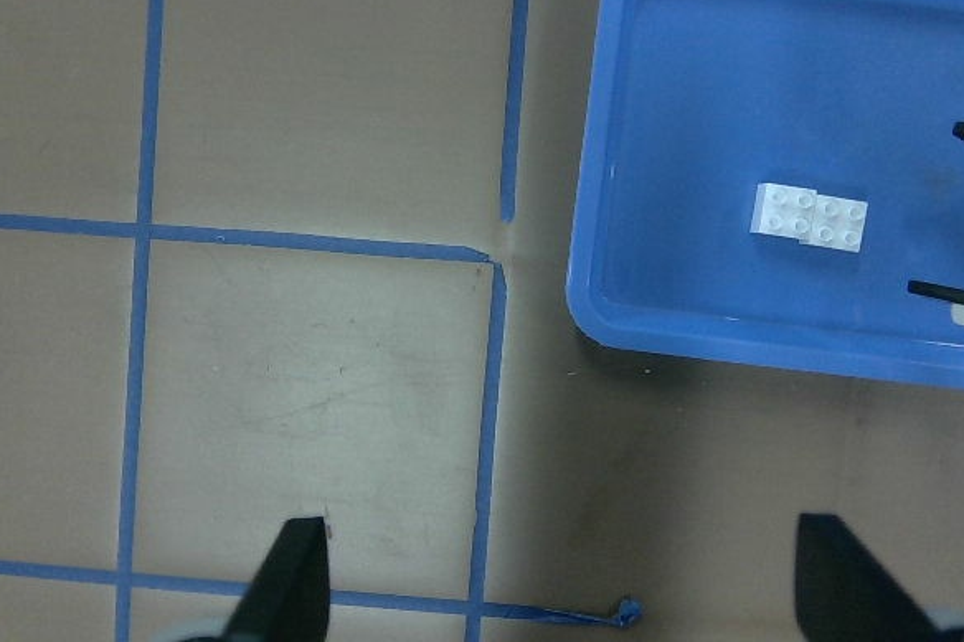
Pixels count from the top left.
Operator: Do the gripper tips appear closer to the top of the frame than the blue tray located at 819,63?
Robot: No.
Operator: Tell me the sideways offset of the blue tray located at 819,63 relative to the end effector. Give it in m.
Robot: Roughly 0.189 m to the right.
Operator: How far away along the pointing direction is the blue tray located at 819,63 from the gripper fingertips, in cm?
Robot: About 35.7 cm, forward only.
